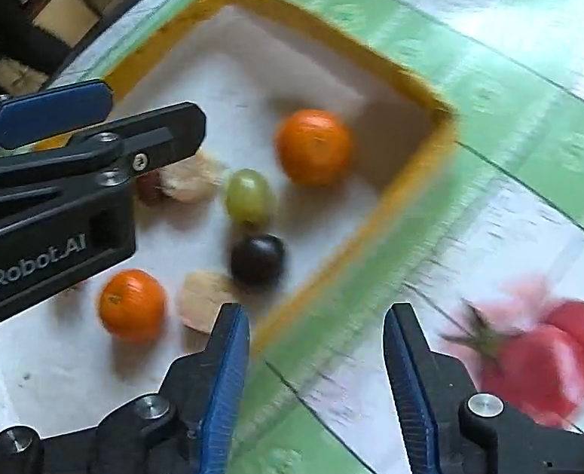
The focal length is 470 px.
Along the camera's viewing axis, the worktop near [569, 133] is 19.0 centimeters out.
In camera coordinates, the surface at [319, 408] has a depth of 19.2 centimeters.
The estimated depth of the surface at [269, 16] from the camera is 24.4 centimeters.
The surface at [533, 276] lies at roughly 17.8 centimeters from the camera.
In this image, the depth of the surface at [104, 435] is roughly 6.9 centimeters.
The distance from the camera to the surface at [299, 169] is 20.6 centimeters.
